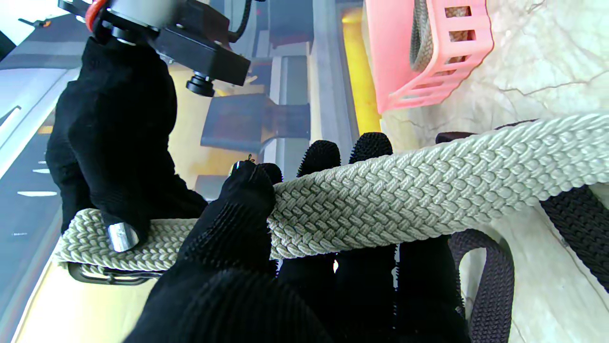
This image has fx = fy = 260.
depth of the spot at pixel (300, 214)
around 10.9 centimetres
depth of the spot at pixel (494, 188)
around 9.6 centimetres
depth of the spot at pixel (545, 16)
around 17.5 centimetres
